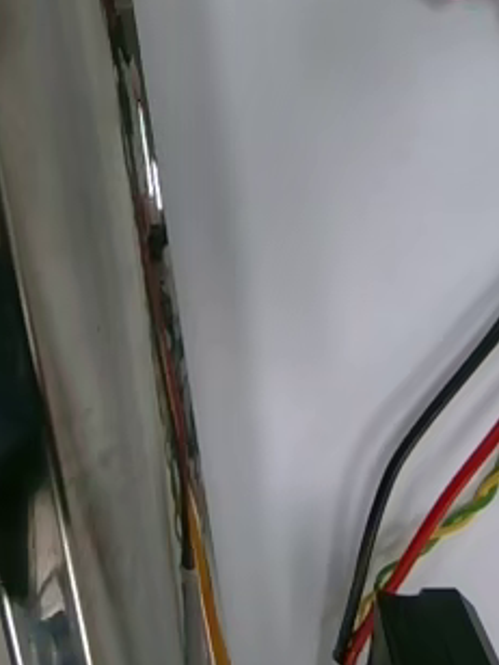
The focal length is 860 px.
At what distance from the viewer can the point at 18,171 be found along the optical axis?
0.303 feet

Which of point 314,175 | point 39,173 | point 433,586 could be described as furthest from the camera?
point 433,586

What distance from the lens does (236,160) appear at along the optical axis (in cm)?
11.8

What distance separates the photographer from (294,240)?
0.403 ft

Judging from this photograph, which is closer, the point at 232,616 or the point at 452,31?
the point at 452,31

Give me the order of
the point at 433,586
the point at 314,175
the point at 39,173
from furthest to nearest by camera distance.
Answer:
the point at 433,586, the point at 314,175, the point at 39,173

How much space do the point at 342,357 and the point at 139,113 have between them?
4.7cm

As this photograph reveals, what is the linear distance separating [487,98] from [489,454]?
0.050m

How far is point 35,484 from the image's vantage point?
10.6cm

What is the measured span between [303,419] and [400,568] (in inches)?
1.02

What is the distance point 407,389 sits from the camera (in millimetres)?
132

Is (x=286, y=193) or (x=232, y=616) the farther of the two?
(x=232, y=616)

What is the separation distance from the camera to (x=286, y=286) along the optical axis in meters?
0.126

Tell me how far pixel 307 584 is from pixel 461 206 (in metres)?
0.068

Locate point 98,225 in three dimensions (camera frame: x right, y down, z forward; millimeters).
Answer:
(-19, -14, 107)

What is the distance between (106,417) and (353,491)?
0.046 m

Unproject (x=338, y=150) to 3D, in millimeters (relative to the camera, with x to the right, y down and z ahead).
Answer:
(12, -25, 117)

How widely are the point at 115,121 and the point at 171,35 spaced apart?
0.049ft

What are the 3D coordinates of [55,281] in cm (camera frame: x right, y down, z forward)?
(-2.3, -0.6, 10.1)

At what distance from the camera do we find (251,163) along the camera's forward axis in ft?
0.387

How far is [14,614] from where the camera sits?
11.4 cm

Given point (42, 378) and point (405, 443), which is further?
point (405, 443)

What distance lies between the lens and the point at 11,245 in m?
0.093
